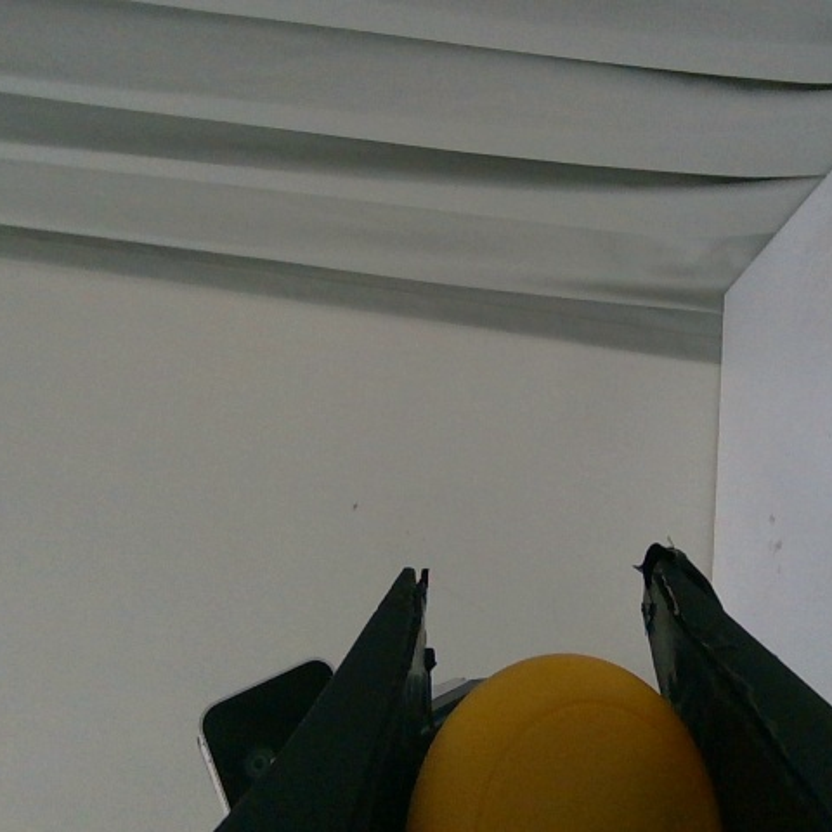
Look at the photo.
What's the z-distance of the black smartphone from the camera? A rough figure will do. 19 centimeters.
